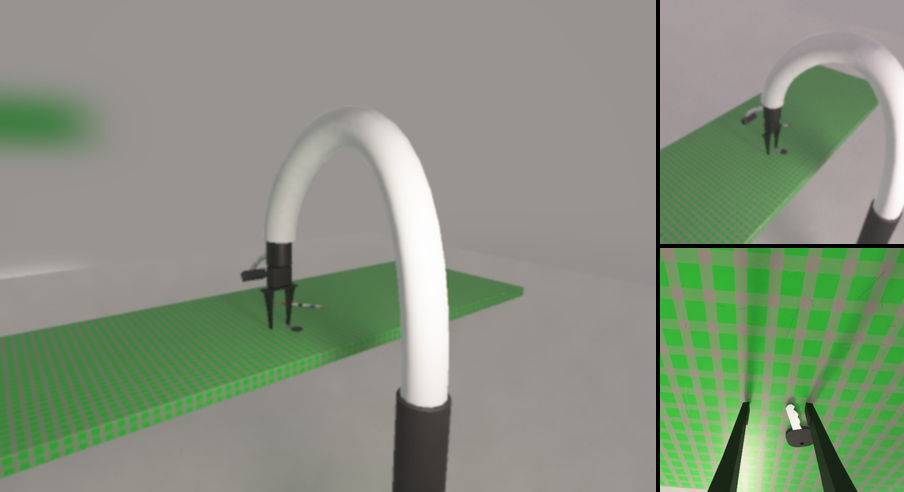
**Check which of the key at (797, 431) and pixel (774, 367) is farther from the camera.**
the key at (797, 431)

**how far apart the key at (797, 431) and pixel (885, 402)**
7.3 cm

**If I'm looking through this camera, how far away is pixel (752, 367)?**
11.5 cm

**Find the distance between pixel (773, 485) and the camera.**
21.2 cm

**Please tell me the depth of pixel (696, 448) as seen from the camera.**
16.8 cm

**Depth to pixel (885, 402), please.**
13.6 cm

